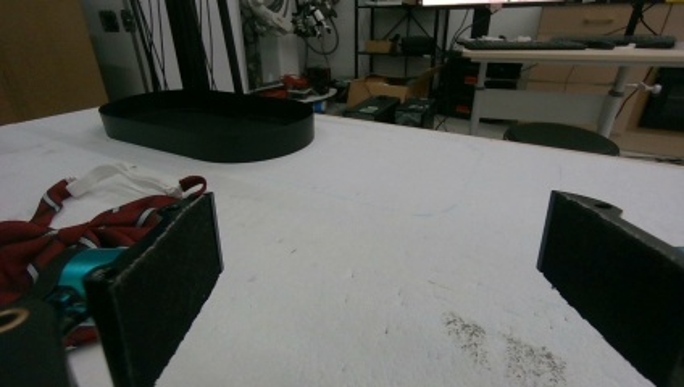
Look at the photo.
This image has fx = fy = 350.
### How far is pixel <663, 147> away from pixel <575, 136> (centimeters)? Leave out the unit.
141.6

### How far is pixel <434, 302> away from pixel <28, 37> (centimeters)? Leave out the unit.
187.9

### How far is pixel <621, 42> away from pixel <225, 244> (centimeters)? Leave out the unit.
170.2

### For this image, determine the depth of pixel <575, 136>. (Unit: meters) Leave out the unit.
1.088

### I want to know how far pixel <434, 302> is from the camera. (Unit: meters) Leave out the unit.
0.177

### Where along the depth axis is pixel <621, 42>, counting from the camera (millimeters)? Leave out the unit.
1328

